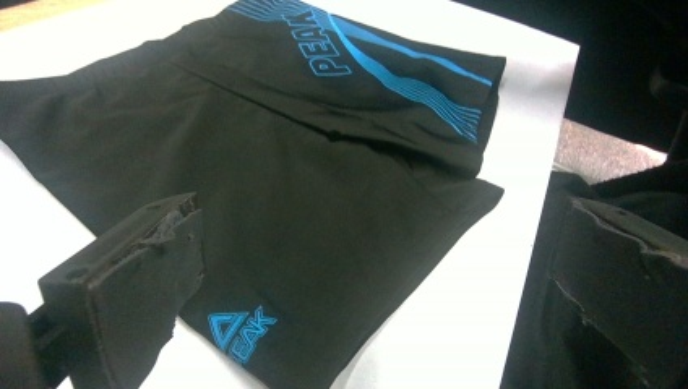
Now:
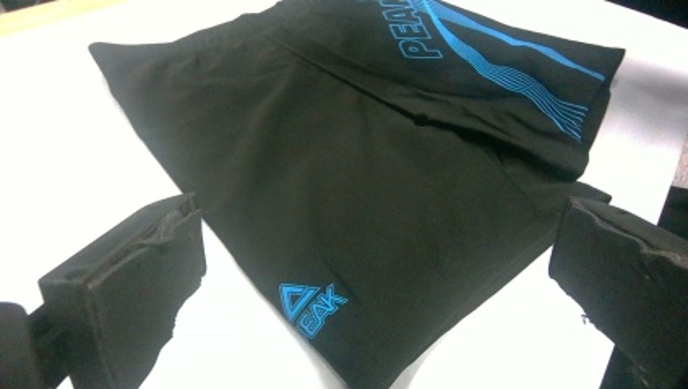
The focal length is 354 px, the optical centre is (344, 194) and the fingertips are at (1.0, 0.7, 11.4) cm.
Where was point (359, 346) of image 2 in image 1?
[291, 362]
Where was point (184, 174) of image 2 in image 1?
[94, 215]
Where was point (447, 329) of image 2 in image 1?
[372, 333]
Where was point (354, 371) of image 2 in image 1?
[289, 387]
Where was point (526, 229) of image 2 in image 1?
[436, 228]
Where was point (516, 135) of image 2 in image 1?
[422, 142]
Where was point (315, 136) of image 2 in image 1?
[233, 162]
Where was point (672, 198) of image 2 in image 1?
[553, 183]
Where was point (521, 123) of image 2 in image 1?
[425, 131]
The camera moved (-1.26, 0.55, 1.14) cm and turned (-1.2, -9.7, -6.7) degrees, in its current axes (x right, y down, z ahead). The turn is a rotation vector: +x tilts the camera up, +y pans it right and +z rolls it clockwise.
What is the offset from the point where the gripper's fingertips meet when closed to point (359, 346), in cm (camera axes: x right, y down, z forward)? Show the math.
Match in image 1: (291, 362)
Lens distortion: small
With the camera's turn undone = (291, 362) rotated by (1.2, 9.7, 6.7) degrees = (333, 347)
Disparity in x = 333 − 359 = -26 px
Pixels from centre = 333 − 344 = -11 px
Depth = (focal length × move right − pixels from centre × move ahead) / disparity = (354 × (-1.26) − (-11) × 1.14) / (-26) = (-446.04 − (-12.54)) / (-26) = -433.5 / (-26) = 16.7 cm
Right of the camera = (x − centre x) × depth / focal length = (359 − 344) × 16.7 / 354 = 0.7 cm
Down from the camera = (y − centre y) × depth / focal length = (346 − 194) × 16.7 / 354 = 7.2 cm
From the fingertips = (right, down, depth) − fingertips = (0.7, 7.2, 16.7) − (1.0, 0.7, 11.4) = (-0.3, 6.5, 5.3) cm
Would closing now pinch that exact spot? no
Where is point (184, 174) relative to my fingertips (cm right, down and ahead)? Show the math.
Match in image 1: (94, 215)
Lens distortion: small
With the camera's turn undone = (94, 215) rotated by (1.2, 9.7, 6.7) degrees = (175, 183)
Disparity in x = 175 − 184 = -9 px, too small to triangulate
Depth ≈ 22.8 cm
Right of the camera = (x − centre x) × depth / focal length = (184 − 344) × 22.8 / 354 = -10.3 cm
Down from the camera = (y − centre y) × depth / focal length = (174 − 194) × 22.8 / 354 = -1.3 cm
From the fingertips = (right, down, depth) − fingertips = (-10.3, -1.3, 22.8) − (1.0, 0.7, 11.4) = (-11.3, -2.0, 11.4) cm
Would closing now pinch that exact spot? no
